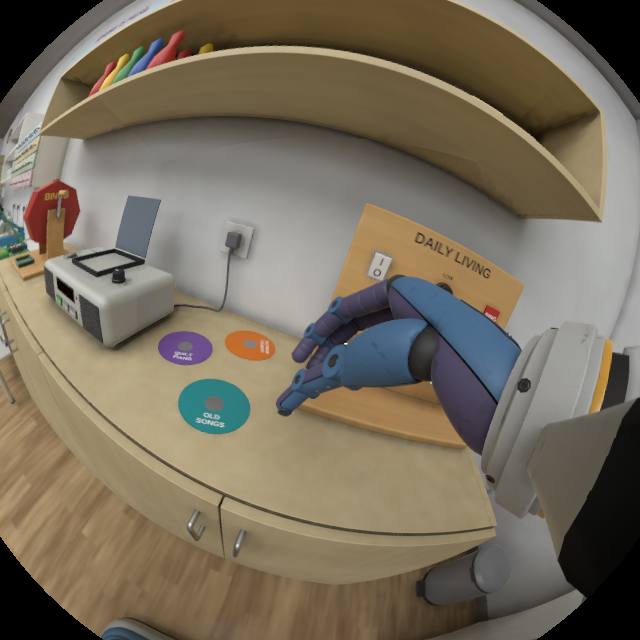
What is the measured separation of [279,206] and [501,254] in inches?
23.06

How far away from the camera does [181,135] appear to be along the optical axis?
452 millimetres

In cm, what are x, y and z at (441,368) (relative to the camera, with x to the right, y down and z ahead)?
(4.1, 1.6, 7.0)

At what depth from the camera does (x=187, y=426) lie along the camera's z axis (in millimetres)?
272

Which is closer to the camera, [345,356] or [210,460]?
[345,356]

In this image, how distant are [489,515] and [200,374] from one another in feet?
1.939

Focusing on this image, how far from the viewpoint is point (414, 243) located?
37.2 cm

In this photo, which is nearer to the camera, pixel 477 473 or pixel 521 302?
pixel 477 473

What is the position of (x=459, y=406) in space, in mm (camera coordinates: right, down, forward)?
(44, 27, 60)

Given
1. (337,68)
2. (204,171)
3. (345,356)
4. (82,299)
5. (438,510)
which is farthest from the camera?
(204,171)

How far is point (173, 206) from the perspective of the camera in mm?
538

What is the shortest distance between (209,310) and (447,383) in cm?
63.0

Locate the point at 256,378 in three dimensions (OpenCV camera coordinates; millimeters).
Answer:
(-121, 111, 423)

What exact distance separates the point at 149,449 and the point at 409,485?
38.4 centimetres

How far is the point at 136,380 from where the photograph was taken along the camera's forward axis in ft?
0.970

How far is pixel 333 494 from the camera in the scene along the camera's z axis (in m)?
0.252

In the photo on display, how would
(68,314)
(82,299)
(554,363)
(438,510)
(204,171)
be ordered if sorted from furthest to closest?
(204,171)
(68,314)
(82,299)
(438,510)
(554,363)

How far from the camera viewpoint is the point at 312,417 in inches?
14.92

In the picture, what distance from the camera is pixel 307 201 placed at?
1.639 ft

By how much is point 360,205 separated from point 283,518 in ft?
1.942

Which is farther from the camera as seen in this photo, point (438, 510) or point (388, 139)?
point (388, 139)

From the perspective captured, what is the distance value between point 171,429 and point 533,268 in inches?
35.20

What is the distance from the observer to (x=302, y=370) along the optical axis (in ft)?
0.518
